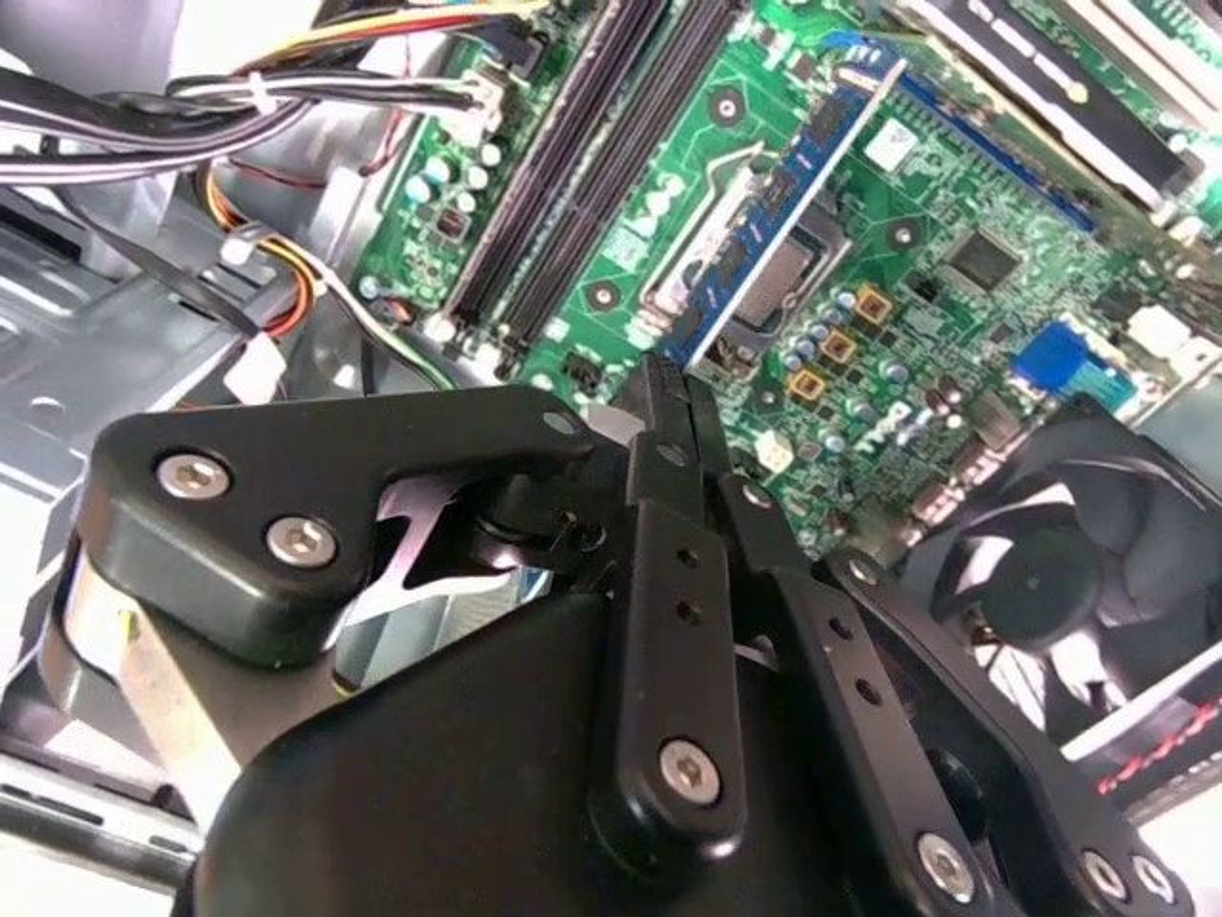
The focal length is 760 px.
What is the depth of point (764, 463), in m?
0.305
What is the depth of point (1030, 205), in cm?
25.2
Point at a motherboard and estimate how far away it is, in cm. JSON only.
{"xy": [913, 224], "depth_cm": 25.7}
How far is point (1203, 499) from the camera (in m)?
0.186
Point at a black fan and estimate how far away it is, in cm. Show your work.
Location: (1079, 564)
Opposite edges: (994, 662), (1189, 476)
Size in pixels = √((1189 − 994)² + (662 − 476)²) = 269 px
True size ≈ 7.2 cm
Distance from the camera = focal length × true size / size in pixels = 760 × 7.2 / 269 = 20.3 cm
